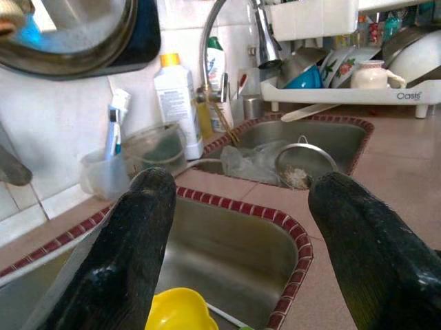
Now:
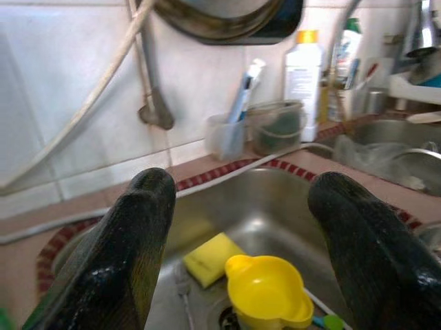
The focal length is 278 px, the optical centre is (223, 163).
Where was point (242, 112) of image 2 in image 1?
[117, 145]
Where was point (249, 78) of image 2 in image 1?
[114, 110]
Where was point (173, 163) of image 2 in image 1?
[49, 217]
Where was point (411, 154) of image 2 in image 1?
[290, 149]
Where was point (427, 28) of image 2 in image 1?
[269, 43]
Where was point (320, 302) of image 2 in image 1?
[231, 318]
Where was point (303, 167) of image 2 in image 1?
[191, 187]
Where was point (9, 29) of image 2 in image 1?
out of view
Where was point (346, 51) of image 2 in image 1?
[214, 67]
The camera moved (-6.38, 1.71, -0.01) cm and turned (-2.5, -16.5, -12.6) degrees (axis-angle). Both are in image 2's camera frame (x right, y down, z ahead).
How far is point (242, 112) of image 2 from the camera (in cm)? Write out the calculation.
In image 1: (117, 145)
Lens distortion: small
Without the rotation = (117, 145) rotated by (2.5, 16.5, 12.6) degrees = (208, 121)
Shift in x = 208 - 242 = -34 px
Pixels from centre = 208 - 223 = -15 px
Depth = (focal length × move right - pixels from centre × move ahead) / shift = (278 × (-6.38) - (-15) × (-0.01)) / (-34) = (-1773.64 - 0.15) / (-34) = -1773.79 / (-34) = 52.2 cm
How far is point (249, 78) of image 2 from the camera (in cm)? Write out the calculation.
In image 1: (114, 110)
Lens distortion: small
Without the rotation = (114, 110) rotated by (2.5, 16.5, 12.6) degrees = (212, 88)
Shift in x = 212 - 249 = -37 px
Pixels from centre = 212 - 223 = -11 px
Depth = (focal length × move right - pixels from centre × move ahead) / shift = (278 × (-6.38) - (-11) × (-0.01)) / (-37) = (-1773.64 - 0.11) / (-37) = -1773.75 / (-37) = 47.9 cm
